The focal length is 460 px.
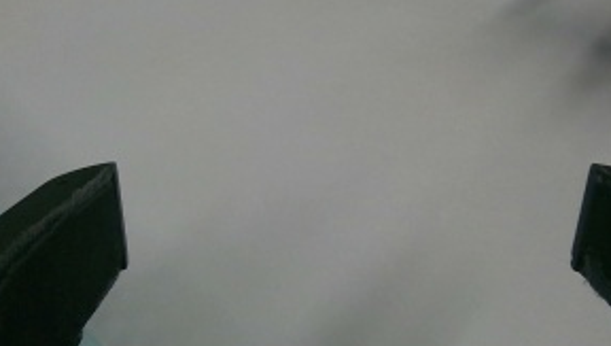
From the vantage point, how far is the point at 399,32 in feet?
1.194

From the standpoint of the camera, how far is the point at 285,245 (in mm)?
239

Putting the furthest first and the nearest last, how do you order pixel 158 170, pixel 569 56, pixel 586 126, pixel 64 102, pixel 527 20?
1. pixel 527 20
2. pixel 569 56
3. pixel 586 126
4. pixel 64 102
5. pixel 158 170

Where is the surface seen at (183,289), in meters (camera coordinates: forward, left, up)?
(0.220, 0.057, -0.055)

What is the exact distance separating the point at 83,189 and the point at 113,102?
0.785ft

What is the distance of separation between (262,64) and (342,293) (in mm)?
178

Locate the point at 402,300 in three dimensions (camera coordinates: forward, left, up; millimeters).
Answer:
(225, -47, -61)

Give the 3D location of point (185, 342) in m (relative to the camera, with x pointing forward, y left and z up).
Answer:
(0.205, 0.052, -0.074)

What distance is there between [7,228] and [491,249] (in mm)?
232

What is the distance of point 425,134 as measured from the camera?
0.296 metres

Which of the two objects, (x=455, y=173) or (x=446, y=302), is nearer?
(x=446, y=302)

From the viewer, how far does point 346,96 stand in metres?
0.314

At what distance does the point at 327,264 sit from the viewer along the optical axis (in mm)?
234

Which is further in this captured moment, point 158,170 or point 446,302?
point 158,170

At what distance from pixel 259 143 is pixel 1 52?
19.9 cm

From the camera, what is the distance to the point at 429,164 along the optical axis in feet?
0.920

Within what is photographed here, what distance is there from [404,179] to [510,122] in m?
0.096

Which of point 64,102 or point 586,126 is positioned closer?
point 64,102

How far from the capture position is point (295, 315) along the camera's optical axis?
0.216m

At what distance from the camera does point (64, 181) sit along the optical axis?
0.261ft

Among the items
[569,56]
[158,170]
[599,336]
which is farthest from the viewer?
[569,56]

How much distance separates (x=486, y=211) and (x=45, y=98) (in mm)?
280

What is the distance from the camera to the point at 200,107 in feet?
0.975
